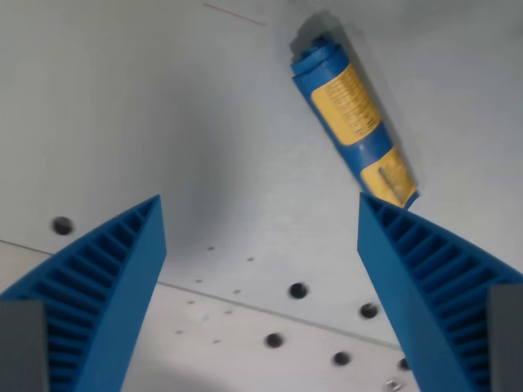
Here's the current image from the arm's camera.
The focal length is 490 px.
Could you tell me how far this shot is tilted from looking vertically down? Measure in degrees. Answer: 25
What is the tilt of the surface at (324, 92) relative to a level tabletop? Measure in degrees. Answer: 18
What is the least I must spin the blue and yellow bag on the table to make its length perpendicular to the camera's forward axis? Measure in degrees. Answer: 56
